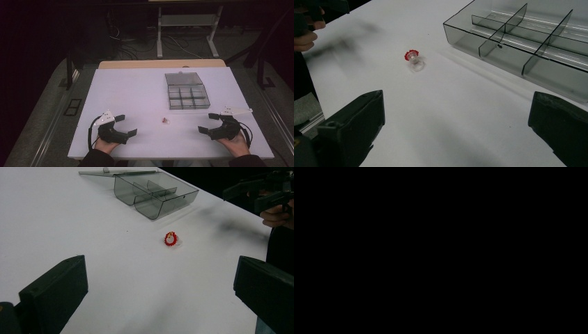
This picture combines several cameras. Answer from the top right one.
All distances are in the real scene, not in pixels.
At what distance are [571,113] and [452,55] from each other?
0.182m

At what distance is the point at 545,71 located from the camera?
0.144 metres

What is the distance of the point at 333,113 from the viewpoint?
0.734 feet

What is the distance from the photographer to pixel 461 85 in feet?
0.638

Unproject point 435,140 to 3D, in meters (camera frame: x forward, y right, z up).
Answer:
(0.159, -0.006, -0.060)

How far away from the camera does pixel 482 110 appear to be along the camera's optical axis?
166 millimetres

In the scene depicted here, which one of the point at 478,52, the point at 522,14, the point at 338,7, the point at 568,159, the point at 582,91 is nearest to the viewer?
the point at 568,159

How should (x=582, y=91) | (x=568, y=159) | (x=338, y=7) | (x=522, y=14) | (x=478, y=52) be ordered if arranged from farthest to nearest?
(x=338, y=7), (x=522, y=14), (x=478, y=52), (x=582, y=91), (x=568, y=159)

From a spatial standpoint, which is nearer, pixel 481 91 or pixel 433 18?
pixel 481 91

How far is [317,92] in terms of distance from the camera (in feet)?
0.874

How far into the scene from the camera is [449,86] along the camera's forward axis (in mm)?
198

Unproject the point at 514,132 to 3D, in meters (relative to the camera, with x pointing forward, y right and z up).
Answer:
(0.143, 0.071, -0.047)

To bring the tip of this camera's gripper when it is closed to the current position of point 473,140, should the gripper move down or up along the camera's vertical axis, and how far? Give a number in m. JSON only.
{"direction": "down", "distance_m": 0.050}

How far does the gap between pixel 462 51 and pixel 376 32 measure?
9.12 inches

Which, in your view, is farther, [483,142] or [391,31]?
[391,31]

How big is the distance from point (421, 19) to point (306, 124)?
1378 mm

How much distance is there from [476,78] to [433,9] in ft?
0.781

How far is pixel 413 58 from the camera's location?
237mm

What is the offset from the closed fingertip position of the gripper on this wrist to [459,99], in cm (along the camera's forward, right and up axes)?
(7.0, 1.4, -1.2)

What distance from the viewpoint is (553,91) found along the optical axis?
157mm

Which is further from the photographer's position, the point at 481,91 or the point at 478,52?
the point at 478,52

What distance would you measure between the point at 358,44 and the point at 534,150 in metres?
0.370

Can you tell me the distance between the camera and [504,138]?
0.143 metres

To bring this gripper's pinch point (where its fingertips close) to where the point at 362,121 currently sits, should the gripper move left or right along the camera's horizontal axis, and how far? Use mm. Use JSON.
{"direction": "left", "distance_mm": 41}

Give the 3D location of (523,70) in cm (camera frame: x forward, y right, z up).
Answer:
(16.4, 9.0, 1.4)

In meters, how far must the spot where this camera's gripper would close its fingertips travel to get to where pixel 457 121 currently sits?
0.065

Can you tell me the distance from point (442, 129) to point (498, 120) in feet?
0.196
